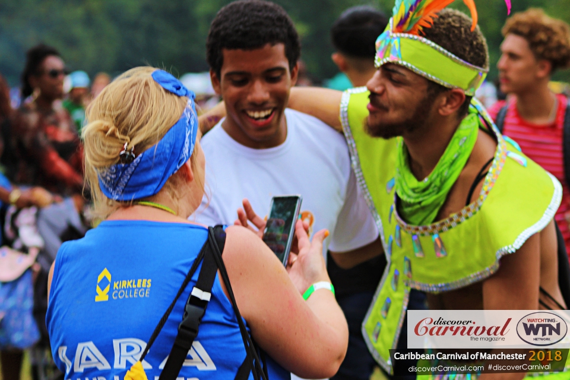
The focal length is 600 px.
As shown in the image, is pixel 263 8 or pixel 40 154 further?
pixel 40 154

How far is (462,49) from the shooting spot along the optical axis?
9.34 ft

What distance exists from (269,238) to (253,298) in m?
0.65

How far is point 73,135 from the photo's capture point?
5.95 meters

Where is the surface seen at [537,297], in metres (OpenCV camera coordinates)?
(1.08, 0.46, 2.57)

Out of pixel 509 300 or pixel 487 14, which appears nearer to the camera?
pixel 509 300

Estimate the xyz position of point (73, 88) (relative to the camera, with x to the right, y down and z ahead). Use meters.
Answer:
(-3.65, -1.76, 10.37)

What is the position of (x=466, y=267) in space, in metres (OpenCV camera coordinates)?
(0.82, 0.35, 2.70)

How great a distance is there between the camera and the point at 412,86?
2.90 m

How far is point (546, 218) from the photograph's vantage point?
2.58 meters

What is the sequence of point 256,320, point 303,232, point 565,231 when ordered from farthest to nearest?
1. point 565,231
2. point 303,232
3. point 256,320

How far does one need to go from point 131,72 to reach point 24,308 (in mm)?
3710

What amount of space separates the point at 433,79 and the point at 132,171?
5.41ft

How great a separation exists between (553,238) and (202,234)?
5.60 feet

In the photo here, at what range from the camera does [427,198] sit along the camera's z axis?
2.83m

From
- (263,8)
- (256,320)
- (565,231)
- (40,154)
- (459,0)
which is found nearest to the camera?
(256,320)

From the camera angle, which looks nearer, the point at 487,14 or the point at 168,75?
the point at 168,75

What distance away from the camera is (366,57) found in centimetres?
438

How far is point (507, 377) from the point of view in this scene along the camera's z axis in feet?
8.39

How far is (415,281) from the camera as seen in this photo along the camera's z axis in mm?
2990

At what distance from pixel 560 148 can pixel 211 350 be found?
3.70 metres

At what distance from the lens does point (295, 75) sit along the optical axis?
327 centimetres

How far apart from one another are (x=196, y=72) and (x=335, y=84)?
40911 mm
